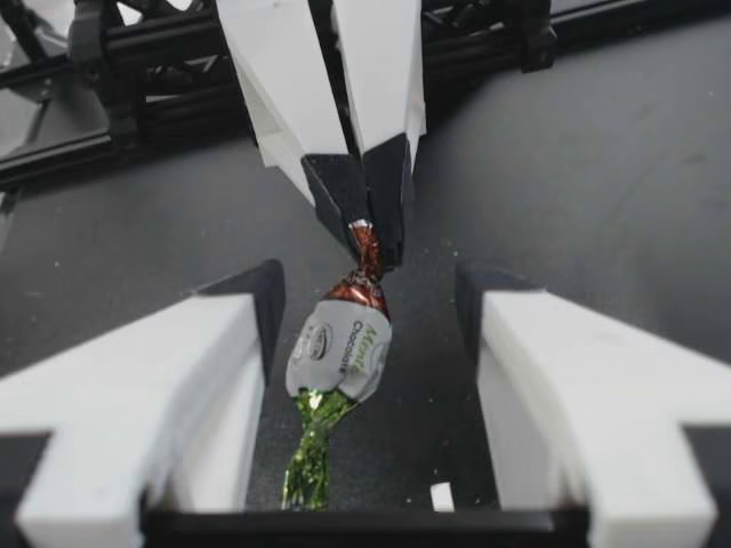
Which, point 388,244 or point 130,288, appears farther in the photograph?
point 130,288

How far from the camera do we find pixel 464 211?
0.475 metres

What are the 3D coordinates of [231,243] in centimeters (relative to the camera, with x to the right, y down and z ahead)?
(-9.1, -2.8, 50.6)

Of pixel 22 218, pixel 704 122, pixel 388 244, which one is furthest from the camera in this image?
pixel 22 218

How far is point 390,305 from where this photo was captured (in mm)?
438

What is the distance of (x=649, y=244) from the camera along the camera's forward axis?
1.388 ft

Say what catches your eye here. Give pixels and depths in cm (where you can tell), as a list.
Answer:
- candy [339, 348]
- brown twist [366, 244]: 17.1 cm

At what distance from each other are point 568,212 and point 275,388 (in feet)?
0.687

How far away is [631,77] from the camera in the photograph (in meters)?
0.527

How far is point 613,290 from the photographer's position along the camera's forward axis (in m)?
0.407

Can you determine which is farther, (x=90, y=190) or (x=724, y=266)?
(x=90, y=190)

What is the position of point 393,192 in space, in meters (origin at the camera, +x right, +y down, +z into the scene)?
(0.008, -0.022, 0.175)

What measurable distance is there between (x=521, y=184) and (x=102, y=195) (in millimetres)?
328

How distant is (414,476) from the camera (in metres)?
0.362

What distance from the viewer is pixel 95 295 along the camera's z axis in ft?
1.653

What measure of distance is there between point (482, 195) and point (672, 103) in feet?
0.493

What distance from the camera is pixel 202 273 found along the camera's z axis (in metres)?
0.493

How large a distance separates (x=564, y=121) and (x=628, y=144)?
0.165 feet
